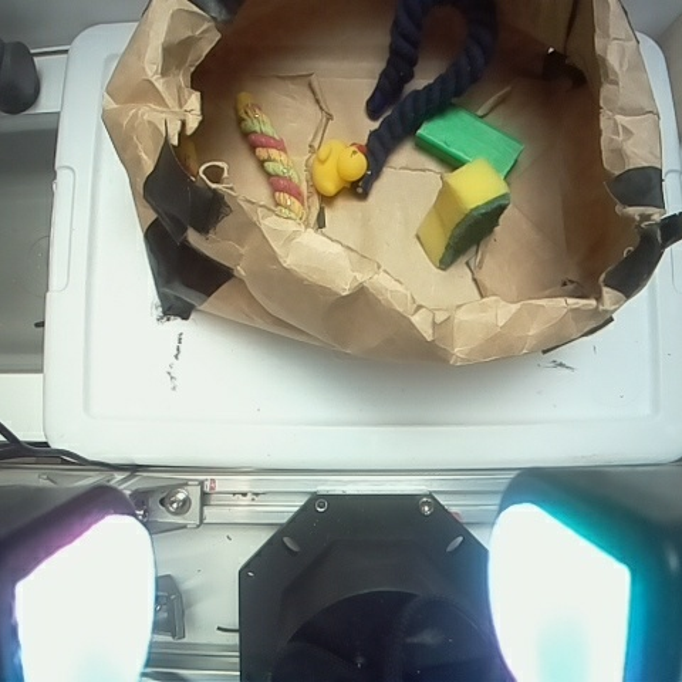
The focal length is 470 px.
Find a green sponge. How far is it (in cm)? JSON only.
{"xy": [468, 138], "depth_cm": 27.9}
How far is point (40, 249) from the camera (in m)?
0.311
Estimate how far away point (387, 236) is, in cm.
29.3
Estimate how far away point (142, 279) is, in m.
0.283
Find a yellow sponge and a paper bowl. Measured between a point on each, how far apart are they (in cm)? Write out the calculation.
Yellow sponge: pixel (465, 212), depth ≈ 24.4 cm
Paper bowl: pixel (303, 262), depth ≈ 17.5 cm
Gap in the image plane ≈ 9.3 cm
Depth gap = 24.4 - 17.5 = 6.9 cm
Total distance = √(gap in the image plane² + depth gap²) = √(9.3² + 6.9²) = 11.6 cm
